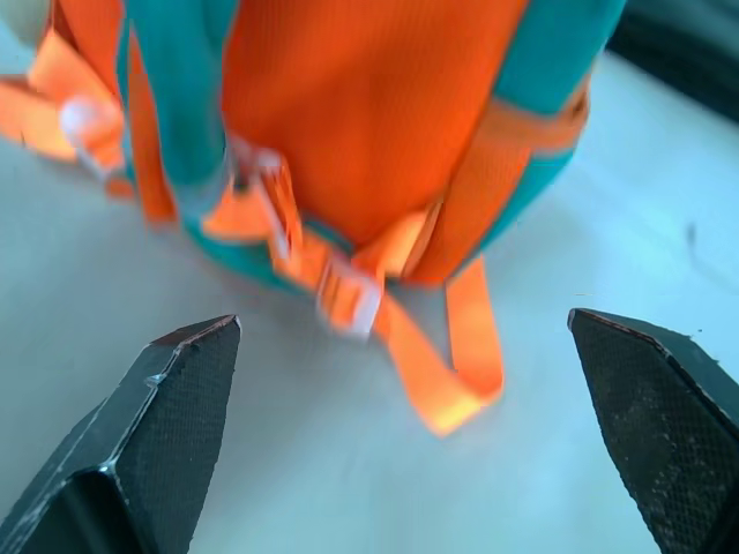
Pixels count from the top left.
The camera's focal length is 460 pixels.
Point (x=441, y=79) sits 131 millimeters from the camera.
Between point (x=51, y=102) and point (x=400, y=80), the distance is 180 millimeters.
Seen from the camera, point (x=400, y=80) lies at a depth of 133 millimeters.
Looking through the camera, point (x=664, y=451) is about 71 millimeters away.
